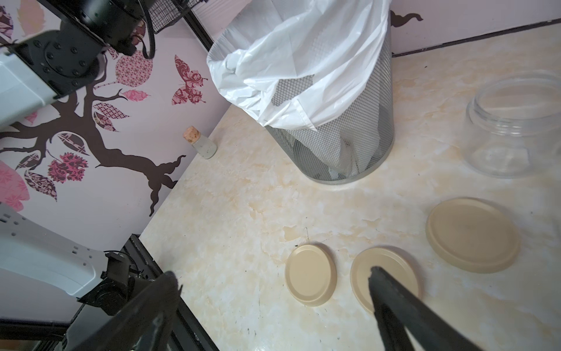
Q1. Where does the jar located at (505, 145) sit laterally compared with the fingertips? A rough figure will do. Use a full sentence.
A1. To be in line with the jar located at (505, 145), the fingertips should slide 29 cm to the right.

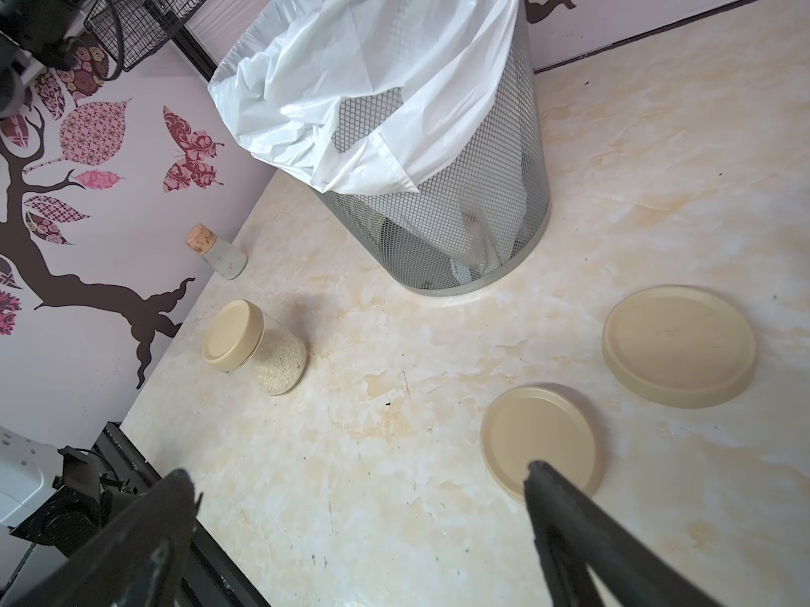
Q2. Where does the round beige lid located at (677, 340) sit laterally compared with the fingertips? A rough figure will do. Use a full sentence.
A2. To be in line with the round beige lid located at (677, 340), the fingertips should slide 23 cm to the right.

